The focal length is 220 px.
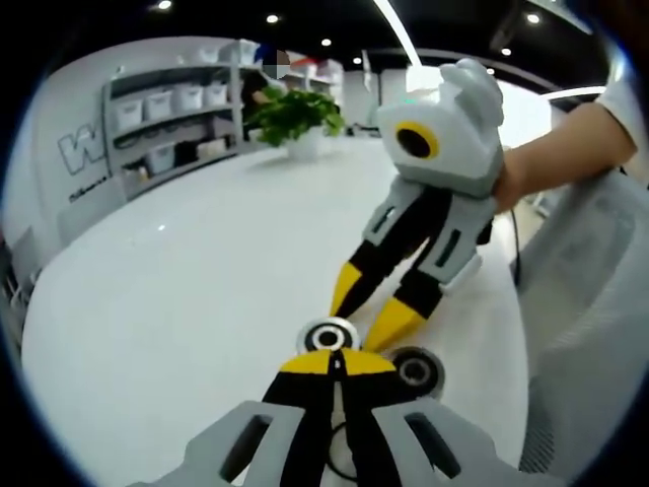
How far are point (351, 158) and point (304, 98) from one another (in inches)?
11.09

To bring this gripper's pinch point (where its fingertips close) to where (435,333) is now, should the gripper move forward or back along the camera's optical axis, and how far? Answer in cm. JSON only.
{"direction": "forward", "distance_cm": 3.2}

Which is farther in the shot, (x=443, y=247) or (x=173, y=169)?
(x=173, y=169)

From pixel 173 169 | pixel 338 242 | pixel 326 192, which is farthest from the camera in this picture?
pixel 173 169

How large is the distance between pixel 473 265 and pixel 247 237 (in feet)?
0.871

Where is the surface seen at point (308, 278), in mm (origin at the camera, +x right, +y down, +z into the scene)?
(-22, 28, 210)

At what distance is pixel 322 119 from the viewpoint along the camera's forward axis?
64.4 centimetres

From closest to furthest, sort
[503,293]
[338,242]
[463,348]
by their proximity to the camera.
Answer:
[463,348]
[503,293]
[338,242]

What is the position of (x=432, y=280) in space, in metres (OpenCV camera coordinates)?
(0.059, 0.018, 0.115)

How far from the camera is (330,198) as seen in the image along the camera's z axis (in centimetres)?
39.6

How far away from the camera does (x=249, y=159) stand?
0.906 meters

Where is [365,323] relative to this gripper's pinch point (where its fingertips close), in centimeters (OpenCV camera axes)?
(2.3, 0.0, 4.8)

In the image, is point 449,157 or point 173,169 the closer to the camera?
point 449,157

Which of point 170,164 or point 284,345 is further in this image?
point 170,164

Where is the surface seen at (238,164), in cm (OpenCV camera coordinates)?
(-39.3, -35.9, 80.5)

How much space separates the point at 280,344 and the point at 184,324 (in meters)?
0.098

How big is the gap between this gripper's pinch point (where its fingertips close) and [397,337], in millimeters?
38

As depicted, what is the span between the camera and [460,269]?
10.6 centimetres

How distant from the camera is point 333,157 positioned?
0.768 meters

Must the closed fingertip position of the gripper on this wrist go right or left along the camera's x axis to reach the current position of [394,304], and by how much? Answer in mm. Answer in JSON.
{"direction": "right", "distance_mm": 35}

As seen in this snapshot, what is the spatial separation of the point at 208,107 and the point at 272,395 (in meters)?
2.401

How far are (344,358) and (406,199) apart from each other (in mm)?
118

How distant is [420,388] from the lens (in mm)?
97

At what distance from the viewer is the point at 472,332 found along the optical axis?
0.143m

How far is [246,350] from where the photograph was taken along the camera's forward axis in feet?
0.463

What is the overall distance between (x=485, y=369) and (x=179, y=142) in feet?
8.336

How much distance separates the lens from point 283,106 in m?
0.594
